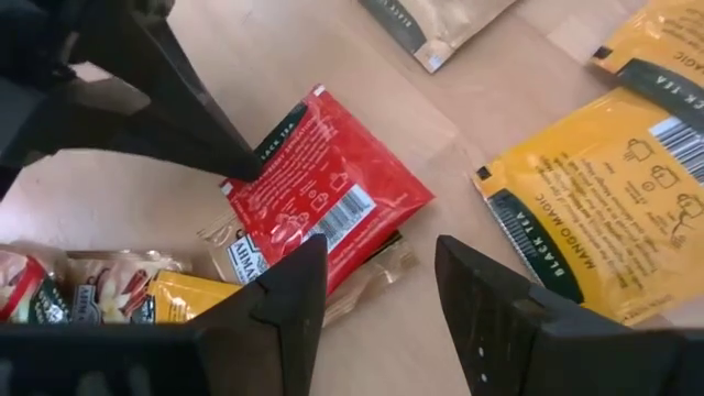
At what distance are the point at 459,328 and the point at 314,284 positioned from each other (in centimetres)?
3.9

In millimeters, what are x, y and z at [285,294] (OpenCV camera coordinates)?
(-12, 19, 68)

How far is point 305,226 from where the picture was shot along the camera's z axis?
0.457ft

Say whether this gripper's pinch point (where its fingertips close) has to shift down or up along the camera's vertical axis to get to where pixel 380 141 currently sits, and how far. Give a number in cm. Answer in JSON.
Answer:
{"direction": "up", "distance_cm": 4.0}

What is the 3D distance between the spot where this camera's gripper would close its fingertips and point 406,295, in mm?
33

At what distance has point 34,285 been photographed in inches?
6.56

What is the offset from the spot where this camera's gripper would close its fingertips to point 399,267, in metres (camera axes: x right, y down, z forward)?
(0.008, 0.009, 0.026)

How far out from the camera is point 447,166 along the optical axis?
0.454ft

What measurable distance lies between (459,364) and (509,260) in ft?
0.134

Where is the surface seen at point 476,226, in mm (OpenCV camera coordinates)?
(46, 11, 131)

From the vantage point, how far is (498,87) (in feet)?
0.452

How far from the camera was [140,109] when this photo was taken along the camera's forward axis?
0.144 meters

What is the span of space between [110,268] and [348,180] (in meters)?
0.125

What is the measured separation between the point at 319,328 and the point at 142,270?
0.113 meters

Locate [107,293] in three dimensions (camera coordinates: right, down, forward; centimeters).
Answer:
(-11.4, 4.5, 16.5)

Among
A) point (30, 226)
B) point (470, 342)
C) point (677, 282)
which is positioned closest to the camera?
point (470, 342)

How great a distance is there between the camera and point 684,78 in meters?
0.112

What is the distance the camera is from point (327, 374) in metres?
0.137

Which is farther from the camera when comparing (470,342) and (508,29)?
(508,29)

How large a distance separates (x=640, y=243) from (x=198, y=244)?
0.168 m

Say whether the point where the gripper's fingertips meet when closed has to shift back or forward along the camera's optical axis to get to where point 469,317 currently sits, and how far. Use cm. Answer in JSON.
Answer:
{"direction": "back", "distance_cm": 2.6}

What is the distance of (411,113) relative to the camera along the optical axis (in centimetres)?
14.6

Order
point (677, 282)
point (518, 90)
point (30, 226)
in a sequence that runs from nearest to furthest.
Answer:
point (677, 282), point (518, 90), point (30, 226)

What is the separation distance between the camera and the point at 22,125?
121 mm

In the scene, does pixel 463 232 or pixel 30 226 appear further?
pixel 30 226

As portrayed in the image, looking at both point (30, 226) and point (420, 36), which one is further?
point (30, 226)
